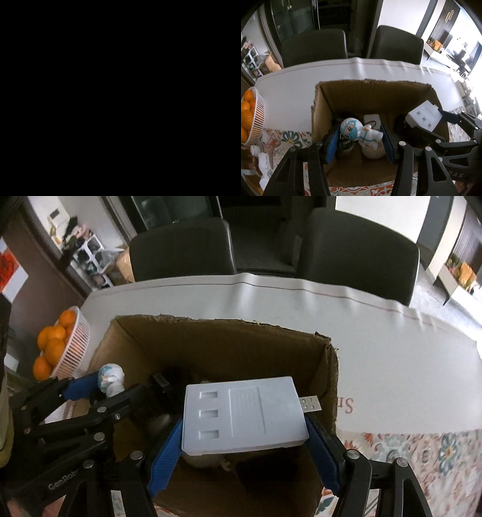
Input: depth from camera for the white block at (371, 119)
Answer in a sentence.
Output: The distance from the camera to the white block at (371, 119) is 23.7cm.
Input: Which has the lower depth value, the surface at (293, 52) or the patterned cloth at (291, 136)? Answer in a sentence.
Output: Depth-wise, of the surface at (293, 52) and the patterned cloth at (291, 136), the nearer is the patterned cloth at (291, 136).
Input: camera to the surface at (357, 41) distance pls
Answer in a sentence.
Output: The surface at (357, 41) appears at a camera distance of 122.7cm.
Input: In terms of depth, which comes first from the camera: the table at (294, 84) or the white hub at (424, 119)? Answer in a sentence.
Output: Between the table at (294, 84) and the white hub at (424, 119), the one more in the foreground is the white hub.
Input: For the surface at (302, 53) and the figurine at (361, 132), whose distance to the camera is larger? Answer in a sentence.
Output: Of the surface at (302, 53) and the figurine at (361, 132), the one farther from the camera is the surface at (302, 53).
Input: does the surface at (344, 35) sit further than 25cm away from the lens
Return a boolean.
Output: True
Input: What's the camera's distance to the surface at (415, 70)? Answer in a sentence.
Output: The range from the camera to the surface at (415, 70) is 40.2cm.
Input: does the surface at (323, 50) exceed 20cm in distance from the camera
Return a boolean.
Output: True
